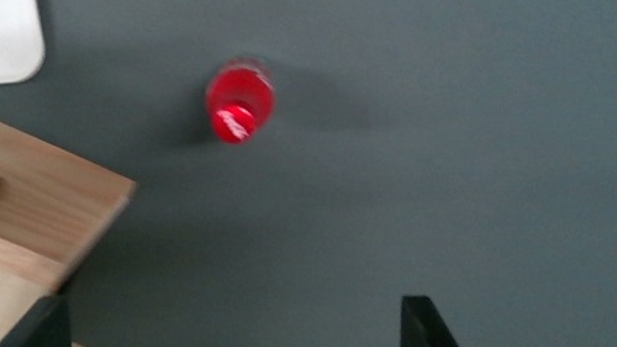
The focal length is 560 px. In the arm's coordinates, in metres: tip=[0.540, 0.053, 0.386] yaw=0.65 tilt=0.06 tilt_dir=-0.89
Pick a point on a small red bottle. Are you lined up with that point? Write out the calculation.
Small red bottle: pixel (238, 102)
Going straight down, the gripper lands at: (252, 114)
Gap right in the picture ≈ -0.011 m
Gap up in the picture ≈ 0.008 m
Picture right, in the arm's axes = (cos(yaw), sin(yaw)) = (cos(0.65), sin(0.65)) = (0.796, 0.605)
Picture up, in the arm's axes = (-sin(yaw), cos(yaw)) = (-0.605, 0.796)
Move = gap right · picture right + gap up · picture up = -0.011 · (0.796, 0.605) + 0.008 · (-0.605, 0.796) = (-0.014, 0.000) m
Target = tip + move = (0.540, 0.053) + (-0.014, 0.000) = (0.526, 0.053) m
Distance to move = √((-0.014)² + 0.000²) = 0.014 m
Lined up (within 0.02 m)? 0.014 < 0.02, so yes
